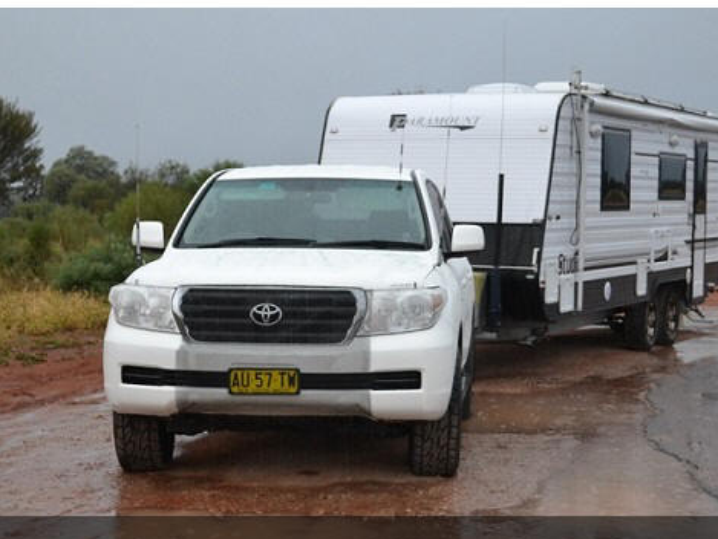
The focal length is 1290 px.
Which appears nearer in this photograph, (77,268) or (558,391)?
(558,391)

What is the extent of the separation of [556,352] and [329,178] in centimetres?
652

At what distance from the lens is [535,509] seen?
7.14 m

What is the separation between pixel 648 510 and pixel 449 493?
113cm

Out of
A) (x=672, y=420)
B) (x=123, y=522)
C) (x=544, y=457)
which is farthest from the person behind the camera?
(x=672, y=420)

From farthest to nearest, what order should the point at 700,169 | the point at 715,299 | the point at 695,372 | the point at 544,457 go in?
the point at 715,299 → the point at 700,169 → the point at 695,372 → the point at 544,457

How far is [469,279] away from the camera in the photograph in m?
9.40

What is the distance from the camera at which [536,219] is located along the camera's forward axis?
38.3 feet

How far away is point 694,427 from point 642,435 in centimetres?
59

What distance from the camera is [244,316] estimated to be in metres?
7.39

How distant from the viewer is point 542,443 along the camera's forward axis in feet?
29.9

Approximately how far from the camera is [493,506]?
7199 mm

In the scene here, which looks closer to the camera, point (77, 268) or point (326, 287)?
point (326, 287)

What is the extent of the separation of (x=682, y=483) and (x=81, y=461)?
12.5ft

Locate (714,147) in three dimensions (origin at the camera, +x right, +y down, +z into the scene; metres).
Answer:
(4.50, -1.54, 16.39)

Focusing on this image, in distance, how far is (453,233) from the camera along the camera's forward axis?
344 inches

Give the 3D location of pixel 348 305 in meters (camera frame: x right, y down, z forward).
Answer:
(-0.06, 0.21, 7.38)

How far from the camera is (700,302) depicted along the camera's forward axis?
16.4 meters

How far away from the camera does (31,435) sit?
373 inches

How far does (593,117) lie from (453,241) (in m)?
4.55

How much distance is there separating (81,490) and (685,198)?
9.77 meters

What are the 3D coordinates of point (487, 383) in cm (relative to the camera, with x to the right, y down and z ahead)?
(121, 107, 1217)
